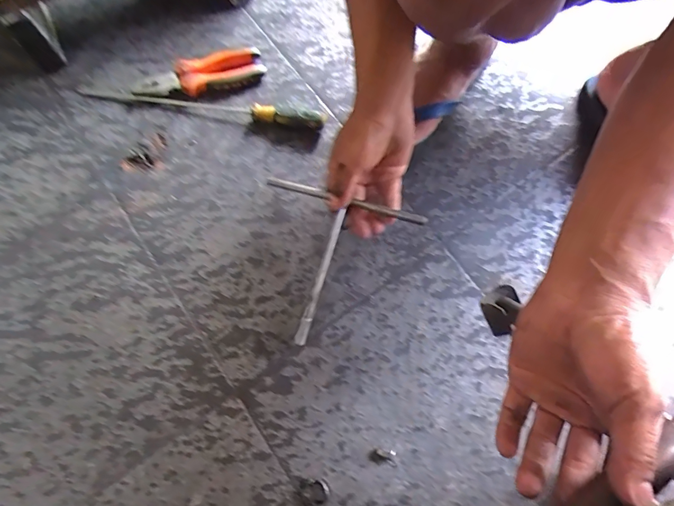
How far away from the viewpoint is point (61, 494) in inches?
16.23

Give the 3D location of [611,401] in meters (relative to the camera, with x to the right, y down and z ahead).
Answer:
(0.157, 0.085, 0.235)

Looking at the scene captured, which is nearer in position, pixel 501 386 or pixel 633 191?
pixel 633 191

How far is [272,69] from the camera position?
22.54 inches

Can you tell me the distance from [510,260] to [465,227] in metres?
0.067

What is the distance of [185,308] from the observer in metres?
0.474

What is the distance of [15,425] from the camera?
0.430m

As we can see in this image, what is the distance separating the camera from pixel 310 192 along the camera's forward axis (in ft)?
1.649

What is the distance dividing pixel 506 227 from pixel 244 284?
0.333 meters

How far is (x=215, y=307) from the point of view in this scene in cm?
47.6

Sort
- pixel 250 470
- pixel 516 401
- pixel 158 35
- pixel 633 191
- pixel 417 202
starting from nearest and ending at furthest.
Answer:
1. pixel 633 191
2. pixel 516 401
3. pixel 250 470
4. pixel 417 202
5. pixel 158 35

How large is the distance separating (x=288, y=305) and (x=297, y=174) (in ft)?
0.558

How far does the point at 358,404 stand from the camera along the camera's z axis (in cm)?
44.7

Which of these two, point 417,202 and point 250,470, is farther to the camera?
point 417,202

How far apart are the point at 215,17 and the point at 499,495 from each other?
70.5 centimetres

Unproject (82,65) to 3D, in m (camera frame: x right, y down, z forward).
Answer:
(-0.344, -0.253, 0.553)

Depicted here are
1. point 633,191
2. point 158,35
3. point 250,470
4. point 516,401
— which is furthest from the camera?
point 158,35

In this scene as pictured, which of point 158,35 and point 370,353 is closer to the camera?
point 370,353

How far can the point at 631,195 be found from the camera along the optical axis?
0.852 ft

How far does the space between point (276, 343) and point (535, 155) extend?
1.363 ft

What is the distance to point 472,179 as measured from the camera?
53.5cm

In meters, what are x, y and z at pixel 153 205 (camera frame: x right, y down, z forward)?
(-0.228, -0.059, 0.508)

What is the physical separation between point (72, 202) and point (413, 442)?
492 millimetres
